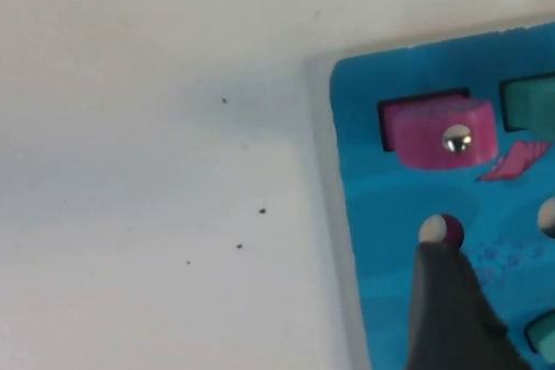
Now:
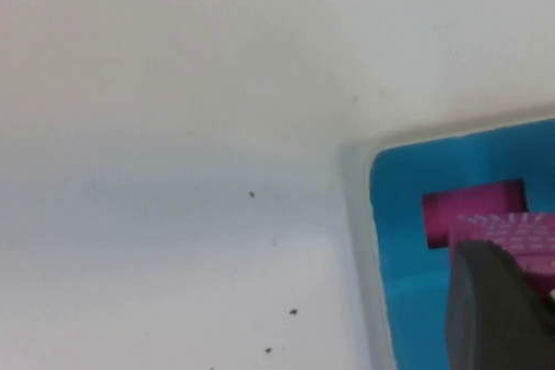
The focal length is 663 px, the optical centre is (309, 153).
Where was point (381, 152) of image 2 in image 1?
[340, 61]
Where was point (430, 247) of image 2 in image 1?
[385, 149]
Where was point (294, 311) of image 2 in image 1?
[263, 210]
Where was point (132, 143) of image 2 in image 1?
[115, 53]
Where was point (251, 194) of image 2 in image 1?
[224, 103]
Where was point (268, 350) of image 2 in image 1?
[239, 246]
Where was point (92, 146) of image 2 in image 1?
[78, 56]
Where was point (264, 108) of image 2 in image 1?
[235, 22]
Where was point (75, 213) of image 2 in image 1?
[64, 117]
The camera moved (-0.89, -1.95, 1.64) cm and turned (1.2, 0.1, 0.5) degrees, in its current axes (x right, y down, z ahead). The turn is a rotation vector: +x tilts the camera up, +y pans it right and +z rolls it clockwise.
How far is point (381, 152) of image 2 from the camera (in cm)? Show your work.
Same point in image 1: (340, 61)
Lens distortion: small
Corrected for the turn = (340, 61) rotated by (-1.2, -0.1, -0.5) degrees = (338, 75)
Disparity in y = 75 - 152 = -77 px
Pixels from centre = 75 - 153 = -78 px
Depth = (focal length × move down - pixels from centre × move ahead) / disparity = (663 × (-1.95) - (-78) × 1.64) / (-77) = (-1292.85 - (-127.92)) / (-77) = -1164.93 / (-77) = 15.1 cm
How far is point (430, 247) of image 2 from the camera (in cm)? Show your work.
Same point in image 1: (385, 149)
Lens distortion: small
Corrected for the turn = (385, 149) rotated by (-1.2, -0.1, -0.5) degrees = (384, 162)
Disparity in y = 162 - 247 = -85 px
Pixels from centre = 162 - 153 = 9 px
Depth = (focal length × move down - pixels from centre × move ahead) / disparity = (663 × (-1.95) - 9 × 1.64) / (-85) = (-1292.85 - 14.76) / (-85) = -1307.61 / (-85) = 15.4 cm
